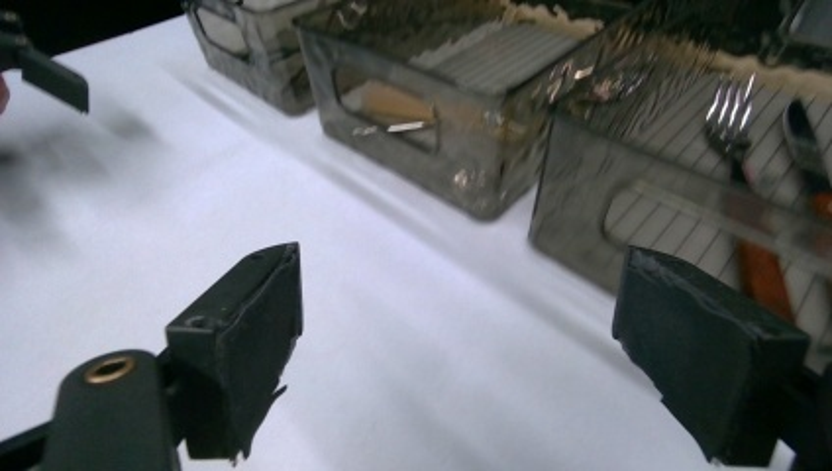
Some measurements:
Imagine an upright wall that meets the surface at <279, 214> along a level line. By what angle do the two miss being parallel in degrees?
90
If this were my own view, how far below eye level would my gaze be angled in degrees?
47
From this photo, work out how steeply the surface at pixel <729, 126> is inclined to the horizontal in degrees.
4
